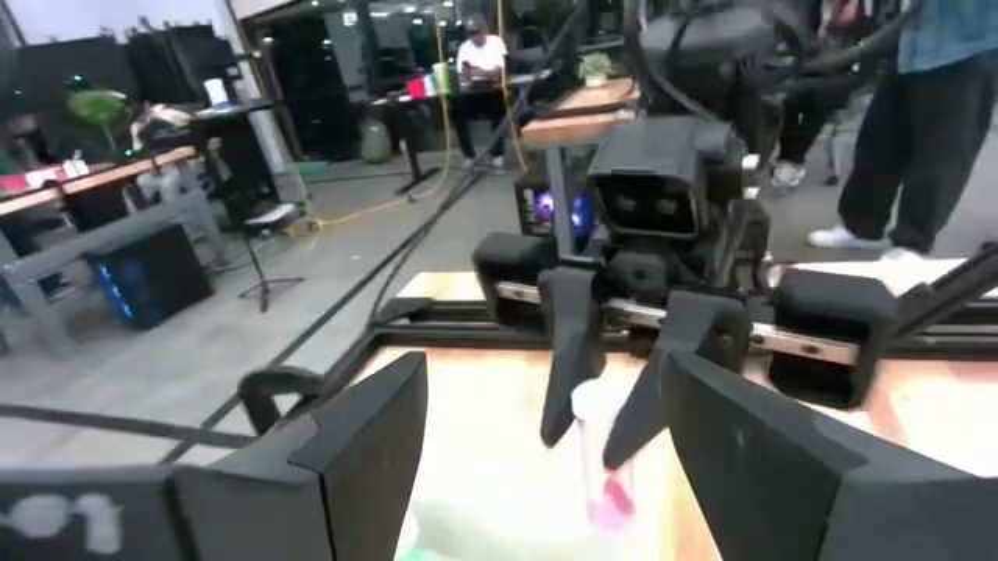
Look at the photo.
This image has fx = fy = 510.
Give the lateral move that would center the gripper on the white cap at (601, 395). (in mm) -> right 27
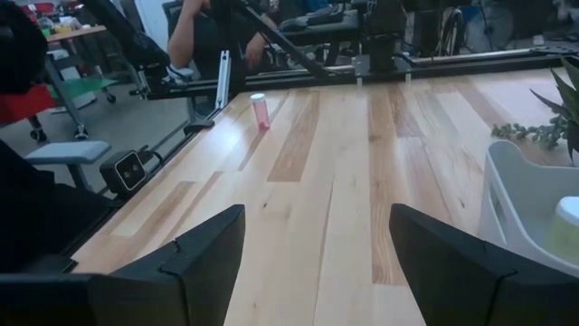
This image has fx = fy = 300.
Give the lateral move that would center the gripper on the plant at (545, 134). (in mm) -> right 316
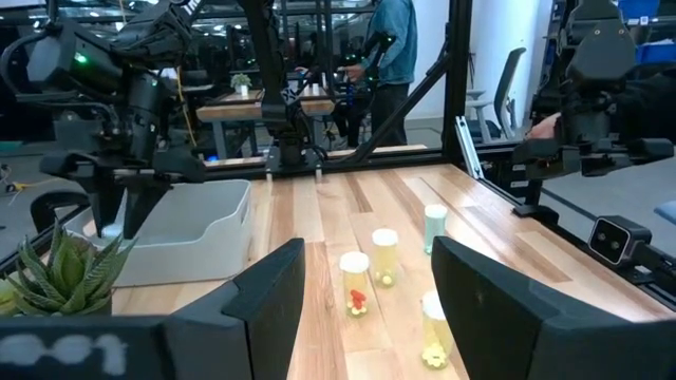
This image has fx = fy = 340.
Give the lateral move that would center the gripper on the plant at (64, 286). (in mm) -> left 237
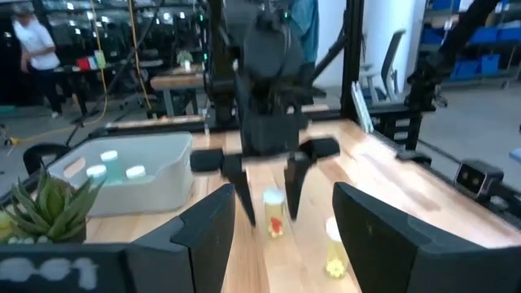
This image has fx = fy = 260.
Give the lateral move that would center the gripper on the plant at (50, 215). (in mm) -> left 236
